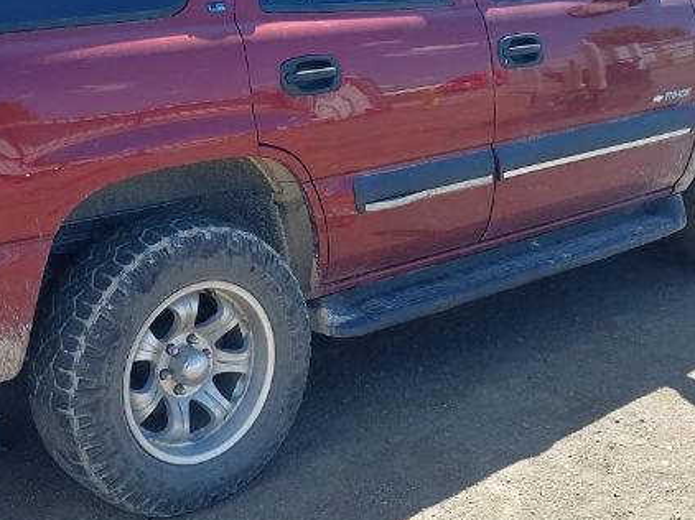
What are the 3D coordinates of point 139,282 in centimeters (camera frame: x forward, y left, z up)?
(287, 58, -6)

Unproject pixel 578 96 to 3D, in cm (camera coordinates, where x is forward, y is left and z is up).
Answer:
(404, -87, 62)

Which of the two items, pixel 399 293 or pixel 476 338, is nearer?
pixel 399 293

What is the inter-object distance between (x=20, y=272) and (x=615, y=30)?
8.48 ft

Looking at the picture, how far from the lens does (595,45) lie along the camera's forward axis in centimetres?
407

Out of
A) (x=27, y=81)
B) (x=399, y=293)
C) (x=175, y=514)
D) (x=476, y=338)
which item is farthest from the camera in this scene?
(x=476, y=338)

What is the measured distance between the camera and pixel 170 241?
294cm

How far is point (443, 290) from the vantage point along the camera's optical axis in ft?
12.4

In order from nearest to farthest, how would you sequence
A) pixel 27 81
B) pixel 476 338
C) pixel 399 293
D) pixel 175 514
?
pixel 27 81
pixel 175 514
pixel 399 293
pixel 476 338

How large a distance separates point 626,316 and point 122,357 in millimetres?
2544

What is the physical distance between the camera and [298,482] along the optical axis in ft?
11.1

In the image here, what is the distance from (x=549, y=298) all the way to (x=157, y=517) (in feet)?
7.86

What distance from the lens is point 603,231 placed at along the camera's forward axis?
446cm

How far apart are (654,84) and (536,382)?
133 centimetres

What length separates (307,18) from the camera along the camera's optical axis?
3215mm

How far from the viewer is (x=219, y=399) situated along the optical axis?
3.26 m

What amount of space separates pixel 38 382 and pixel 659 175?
9.34ft

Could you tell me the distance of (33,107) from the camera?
2.60 meters

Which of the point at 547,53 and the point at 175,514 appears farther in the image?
the point at 547,53

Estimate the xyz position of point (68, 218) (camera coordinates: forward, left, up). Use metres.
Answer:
(2.85, 0.78, 0.11)

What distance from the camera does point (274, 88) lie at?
3077 mm

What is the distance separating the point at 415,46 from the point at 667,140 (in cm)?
154

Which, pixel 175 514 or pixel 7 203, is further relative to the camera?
pixel 175 514
